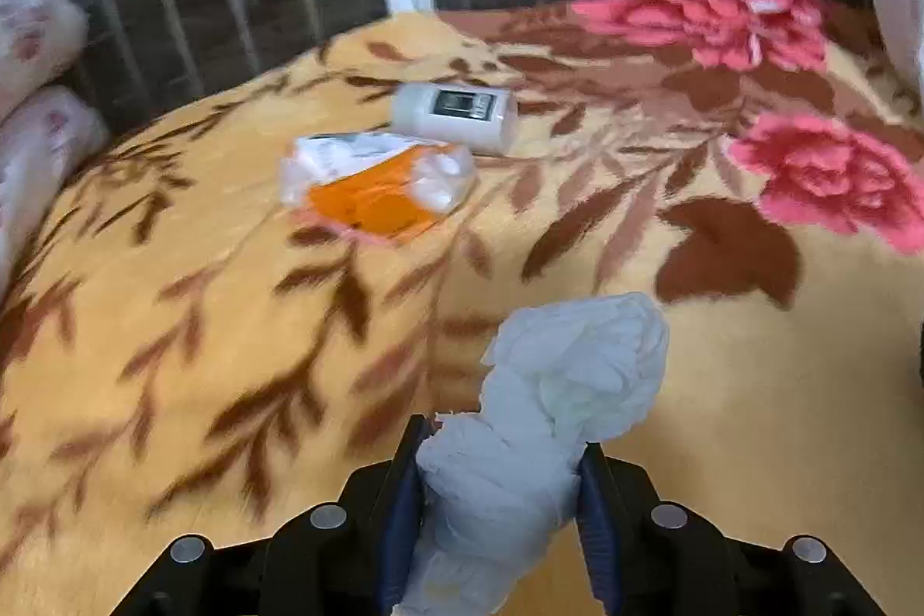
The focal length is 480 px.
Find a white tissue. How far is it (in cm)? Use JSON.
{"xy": [576, 372], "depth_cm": 9.3}
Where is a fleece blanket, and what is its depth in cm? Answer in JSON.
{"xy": [193, 361], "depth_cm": 21.7}
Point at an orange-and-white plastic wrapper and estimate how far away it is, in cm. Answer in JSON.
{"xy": [382, 186], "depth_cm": 23.5}
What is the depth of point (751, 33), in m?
0.44
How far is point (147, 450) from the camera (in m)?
0.18
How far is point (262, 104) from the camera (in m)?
0.41
